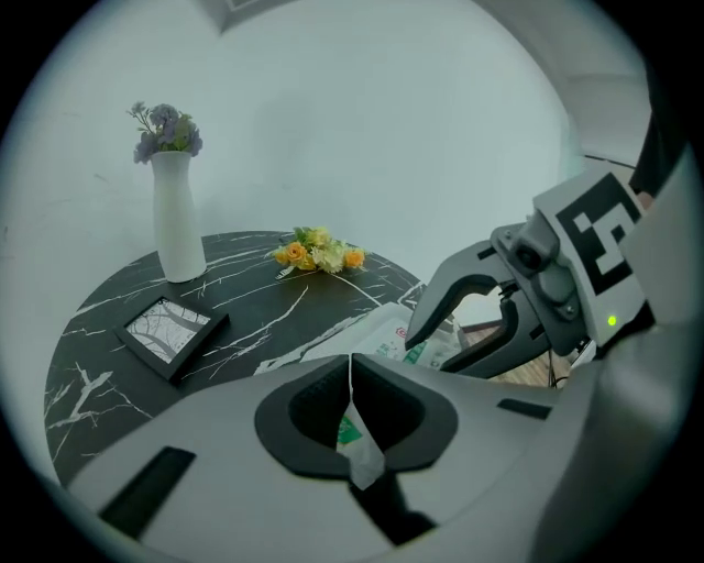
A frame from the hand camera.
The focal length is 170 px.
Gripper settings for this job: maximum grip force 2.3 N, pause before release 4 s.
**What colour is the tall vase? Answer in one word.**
White

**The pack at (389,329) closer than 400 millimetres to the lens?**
yes

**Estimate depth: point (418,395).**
54 millimetres

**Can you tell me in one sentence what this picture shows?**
A wrist-camera view shows two robot grippers by a round dark marbled table holding a vase of flowers, a small bunch of flowers, a framed picture and a whitish plastic package.

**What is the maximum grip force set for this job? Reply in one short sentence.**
The maximum grip force is set to 2.3 N.

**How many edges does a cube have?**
Twelve edges

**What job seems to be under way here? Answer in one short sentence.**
The grippers seem to be handling a whitish plastic package at the edge of the table.

